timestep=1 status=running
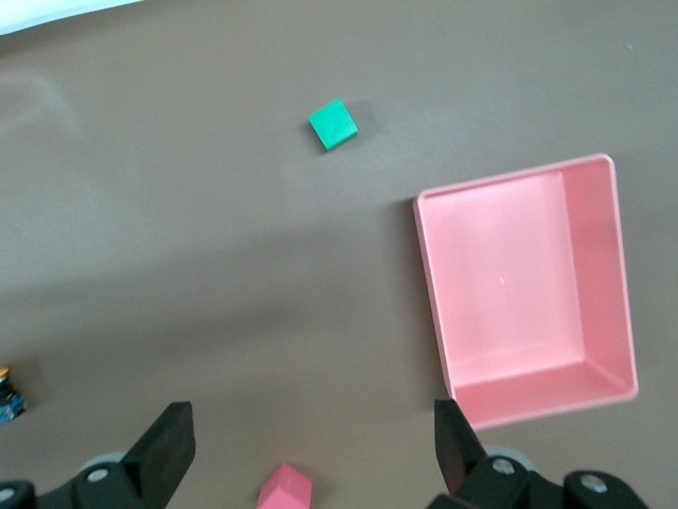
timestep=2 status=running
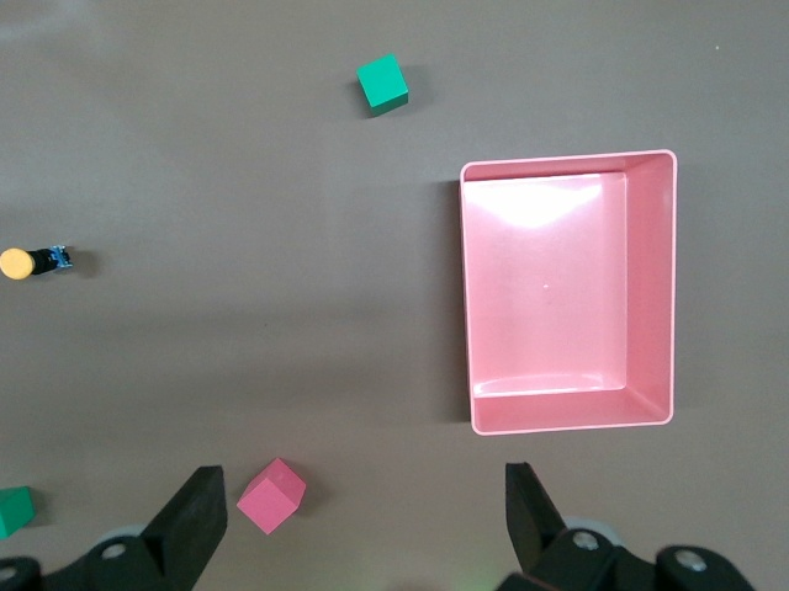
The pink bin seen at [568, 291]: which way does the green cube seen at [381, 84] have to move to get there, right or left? right
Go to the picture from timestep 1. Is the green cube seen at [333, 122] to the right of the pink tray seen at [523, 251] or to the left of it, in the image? left
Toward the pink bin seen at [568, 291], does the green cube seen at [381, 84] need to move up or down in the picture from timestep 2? down
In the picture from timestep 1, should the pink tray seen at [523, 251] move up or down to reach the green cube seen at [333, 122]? up
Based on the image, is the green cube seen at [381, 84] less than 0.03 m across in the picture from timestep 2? nope
